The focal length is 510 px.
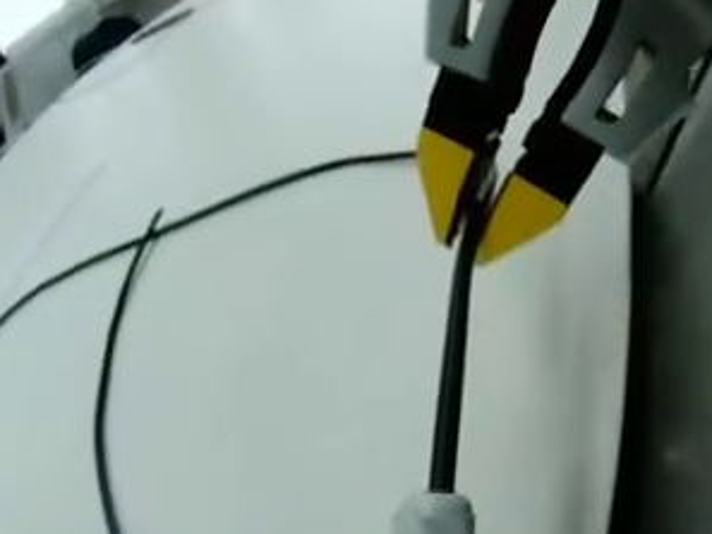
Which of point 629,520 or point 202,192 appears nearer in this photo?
point 629,520

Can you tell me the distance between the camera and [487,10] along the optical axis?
0.129m

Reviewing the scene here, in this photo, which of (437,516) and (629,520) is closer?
(437,516)

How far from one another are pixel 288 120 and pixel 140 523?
0.362 metres

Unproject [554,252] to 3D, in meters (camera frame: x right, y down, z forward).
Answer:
(0.108, -0.010, 0.263)

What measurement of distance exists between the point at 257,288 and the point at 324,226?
2.39 inches

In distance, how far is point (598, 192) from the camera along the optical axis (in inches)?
11.18

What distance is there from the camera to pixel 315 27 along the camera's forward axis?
0.657 metres

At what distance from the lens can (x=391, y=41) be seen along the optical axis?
533 millimetres

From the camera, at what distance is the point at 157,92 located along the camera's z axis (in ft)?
2.280

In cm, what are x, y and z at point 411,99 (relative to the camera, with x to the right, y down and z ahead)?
(4.4, -14.7, 42.4)

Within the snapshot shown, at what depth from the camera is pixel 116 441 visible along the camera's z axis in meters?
0.273

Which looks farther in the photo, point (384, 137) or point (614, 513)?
point (384, 137)

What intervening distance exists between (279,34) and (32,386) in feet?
1.854

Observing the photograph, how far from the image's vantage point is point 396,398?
234mm

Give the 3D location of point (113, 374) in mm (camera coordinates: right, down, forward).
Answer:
(-166, 66, 312)

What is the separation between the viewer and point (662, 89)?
0.108m

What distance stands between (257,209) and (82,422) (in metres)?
0.198

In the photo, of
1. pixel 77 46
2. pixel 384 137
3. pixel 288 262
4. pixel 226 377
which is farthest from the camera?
pixel 77 46

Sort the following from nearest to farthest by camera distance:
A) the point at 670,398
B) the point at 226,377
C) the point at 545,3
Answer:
the point at 545,3, the point at 670,398, the point at 226,377

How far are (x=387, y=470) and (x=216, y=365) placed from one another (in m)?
0.126

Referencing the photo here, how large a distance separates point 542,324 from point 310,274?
143 mm

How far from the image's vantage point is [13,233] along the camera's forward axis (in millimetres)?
564
